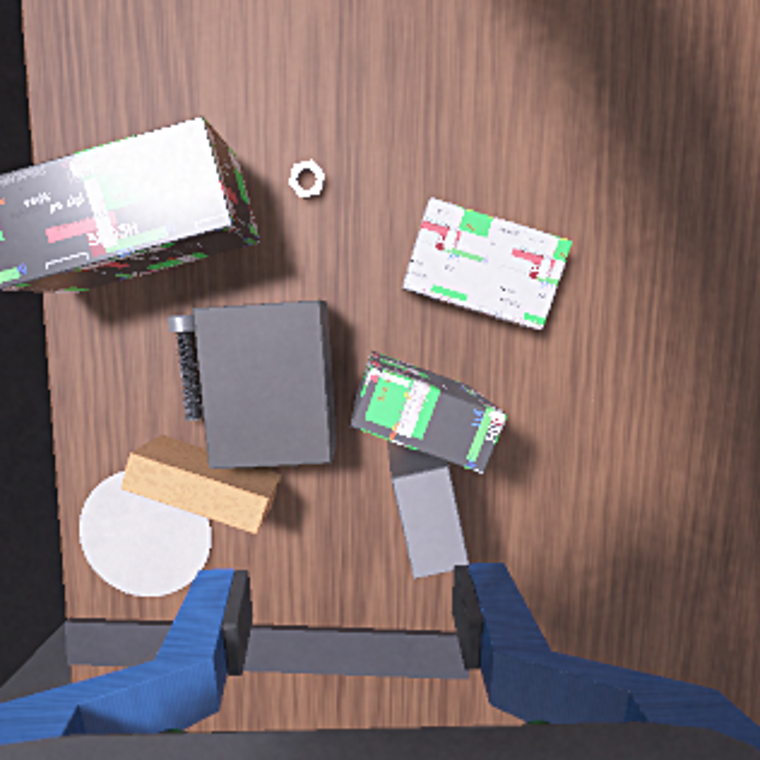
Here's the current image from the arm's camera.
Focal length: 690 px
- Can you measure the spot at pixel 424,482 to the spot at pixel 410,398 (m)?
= 0.052
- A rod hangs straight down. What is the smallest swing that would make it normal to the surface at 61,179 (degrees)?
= 0
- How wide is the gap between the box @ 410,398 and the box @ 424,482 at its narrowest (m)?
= 0.006
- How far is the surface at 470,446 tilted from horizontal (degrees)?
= 0
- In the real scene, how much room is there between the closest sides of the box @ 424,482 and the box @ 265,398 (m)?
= 0.033
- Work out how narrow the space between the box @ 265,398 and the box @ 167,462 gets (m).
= 0.005
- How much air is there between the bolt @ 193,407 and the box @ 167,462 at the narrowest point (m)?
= 0.017
